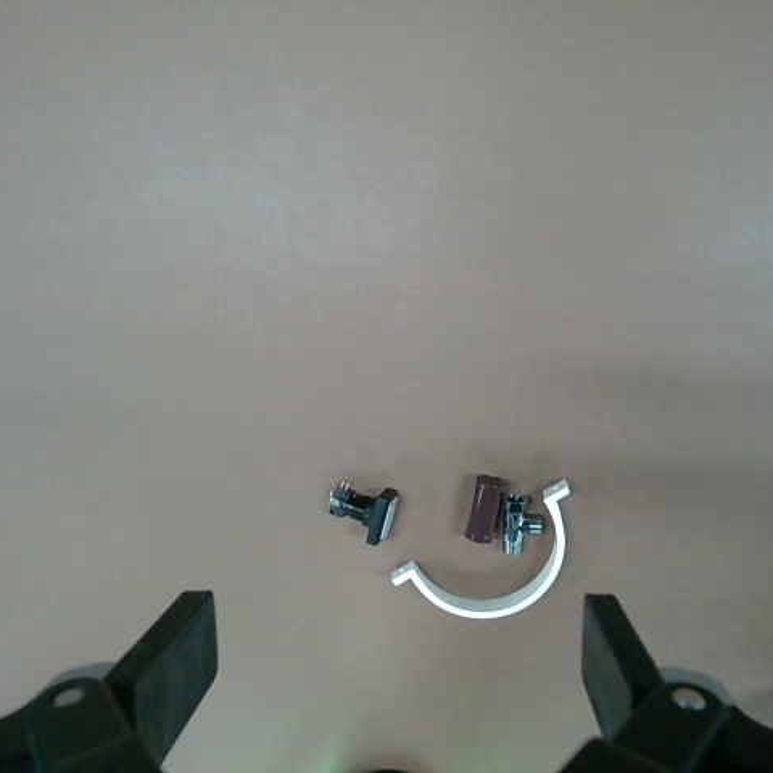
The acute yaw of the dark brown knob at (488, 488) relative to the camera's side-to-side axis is 78 degrees.
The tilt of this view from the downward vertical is 13 degrees.
